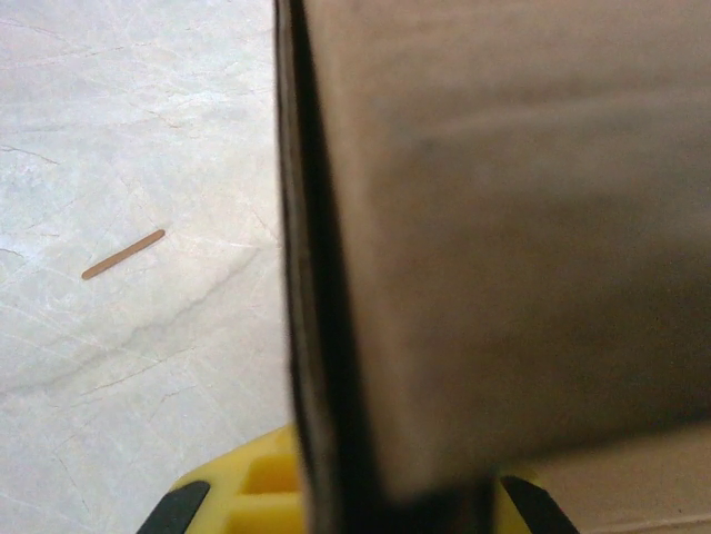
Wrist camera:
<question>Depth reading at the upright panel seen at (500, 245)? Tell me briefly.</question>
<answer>192 mm from the camera.</answer>
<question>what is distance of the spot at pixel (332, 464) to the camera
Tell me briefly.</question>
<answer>Somewhere near 71 mm.</answer>
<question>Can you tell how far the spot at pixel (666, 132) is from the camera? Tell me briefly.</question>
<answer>That's 222 mm.</answer>
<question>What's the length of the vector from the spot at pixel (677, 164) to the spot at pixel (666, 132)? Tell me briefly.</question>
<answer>Estimated: 20 mm.</answer>
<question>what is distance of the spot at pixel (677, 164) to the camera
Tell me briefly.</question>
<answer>Approximately 213 mm.</answer>
